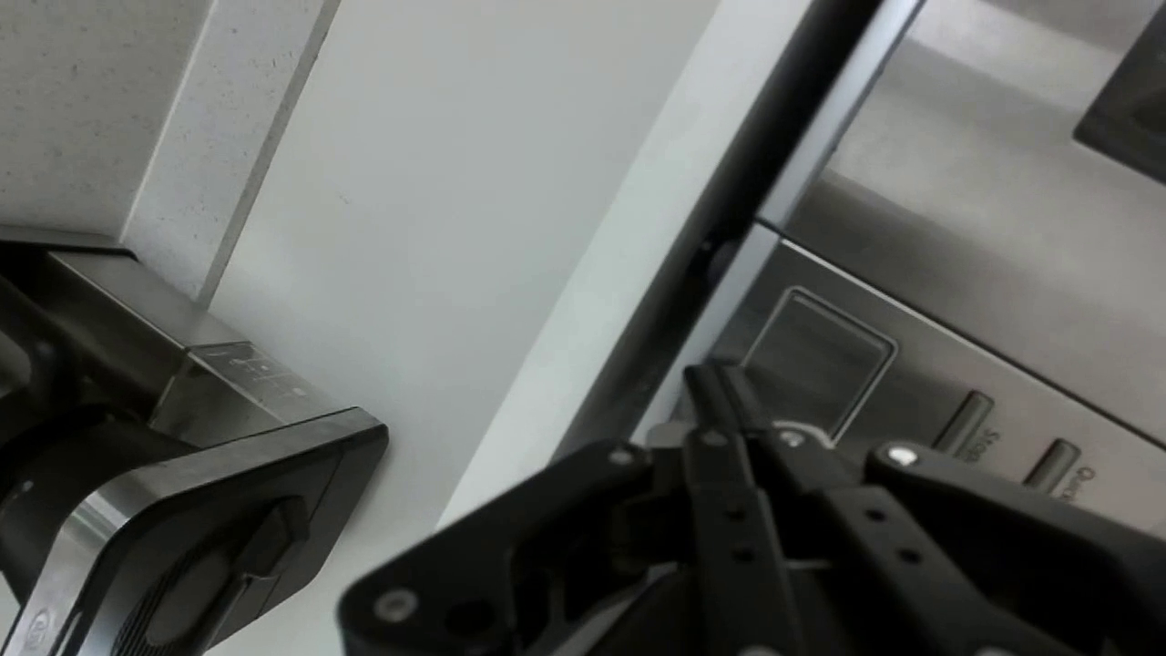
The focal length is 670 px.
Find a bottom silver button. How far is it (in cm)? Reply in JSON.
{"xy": [815, 359], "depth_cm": 17.2}
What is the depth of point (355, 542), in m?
0.615
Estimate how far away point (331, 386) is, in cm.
60.9
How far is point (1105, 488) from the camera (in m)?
0.158
